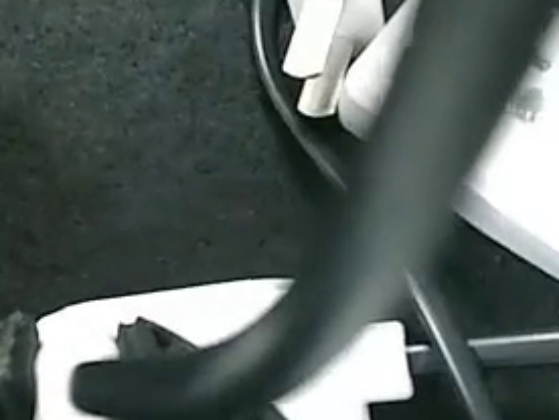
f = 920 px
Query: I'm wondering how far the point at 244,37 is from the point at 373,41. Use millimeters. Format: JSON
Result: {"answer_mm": 24}
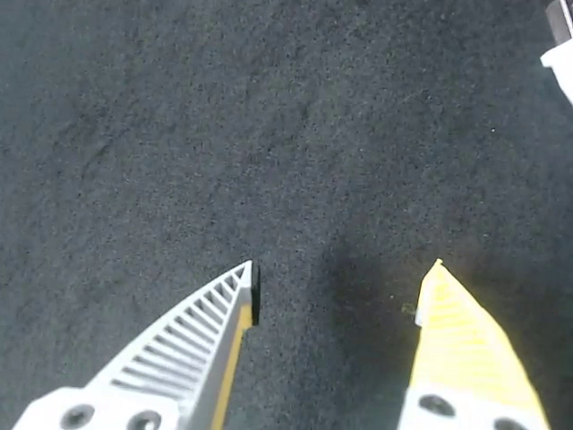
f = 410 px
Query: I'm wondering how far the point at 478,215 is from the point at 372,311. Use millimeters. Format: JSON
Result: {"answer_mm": 51}
